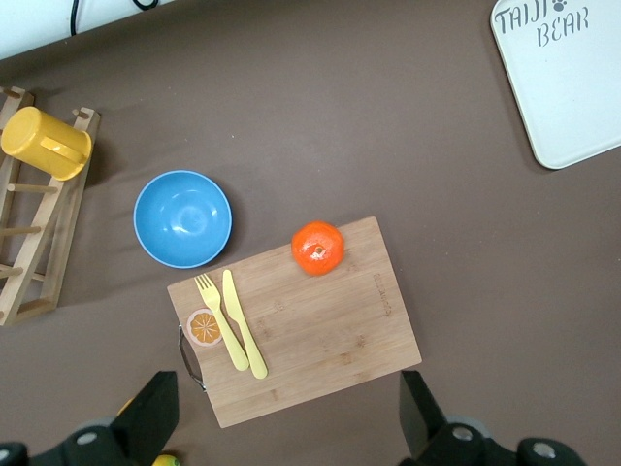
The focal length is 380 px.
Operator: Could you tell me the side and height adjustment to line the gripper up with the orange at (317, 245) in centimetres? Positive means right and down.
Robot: (1.5, -2.2)
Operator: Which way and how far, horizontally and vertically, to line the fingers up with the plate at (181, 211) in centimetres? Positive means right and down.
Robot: (-18.3, -6.6)
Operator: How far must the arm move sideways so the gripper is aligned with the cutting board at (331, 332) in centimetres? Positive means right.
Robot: 3.6
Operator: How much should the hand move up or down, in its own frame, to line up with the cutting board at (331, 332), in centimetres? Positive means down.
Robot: 11.6
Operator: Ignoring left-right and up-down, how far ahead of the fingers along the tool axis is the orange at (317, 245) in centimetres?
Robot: 33.8
